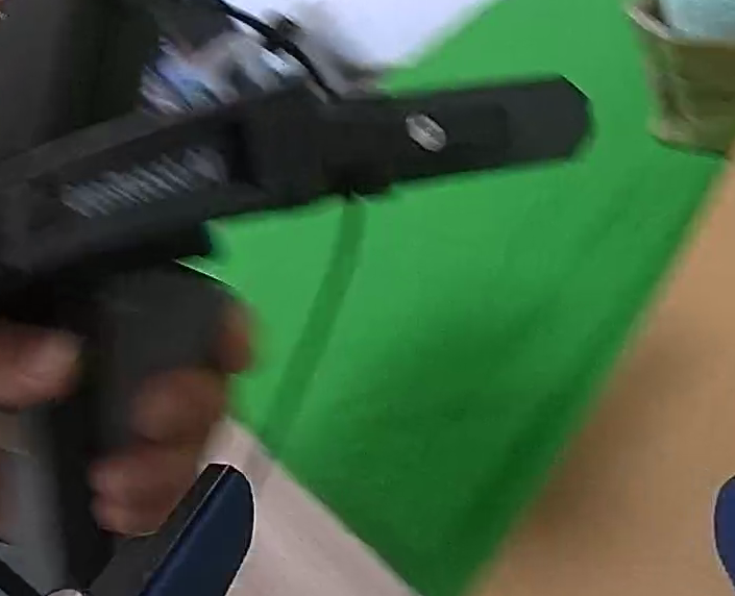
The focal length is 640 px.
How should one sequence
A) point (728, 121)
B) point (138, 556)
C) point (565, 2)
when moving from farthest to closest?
point (565, 2) > point (728, 121) > point (138, 556)

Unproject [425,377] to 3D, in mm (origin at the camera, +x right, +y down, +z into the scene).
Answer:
(28, 39, 316)

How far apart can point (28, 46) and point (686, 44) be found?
27.1 centimetres

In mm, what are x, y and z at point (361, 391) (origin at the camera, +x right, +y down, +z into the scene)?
(-4, 49, 336)

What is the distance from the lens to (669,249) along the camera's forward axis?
282mm

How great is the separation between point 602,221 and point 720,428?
0.18 metres

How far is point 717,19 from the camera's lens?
0.818 feet

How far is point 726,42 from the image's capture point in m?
0.24

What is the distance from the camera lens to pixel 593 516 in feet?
0.56

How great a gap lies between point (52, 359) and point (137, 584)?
79mm

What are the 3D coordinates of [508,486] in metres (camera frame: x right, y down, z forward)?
(0.055, 0.076, 0.248)

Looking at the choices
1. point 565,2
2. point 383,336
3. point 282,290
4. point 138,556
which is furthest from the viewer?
point 565,2

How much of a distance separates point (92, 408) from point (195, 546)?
0.08m

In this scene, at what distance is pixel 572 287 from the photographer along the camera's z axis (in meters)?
0.30

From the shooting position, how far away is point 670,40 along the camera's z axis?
0.27 metres

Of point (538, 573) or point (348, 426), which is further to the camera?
point (348, 426)

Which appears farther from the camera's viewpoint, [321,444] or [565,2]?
[565,2]

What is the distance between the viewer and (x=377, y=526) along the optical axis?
270 mm

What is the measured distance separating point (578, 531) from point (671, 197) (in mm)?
204

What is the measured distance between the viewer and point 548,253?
12.90 inches

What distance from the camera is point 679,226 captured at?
287mm

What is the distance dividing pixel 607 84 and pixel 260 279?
11.43 inches

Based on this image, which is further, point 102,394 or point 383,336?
point 383,336
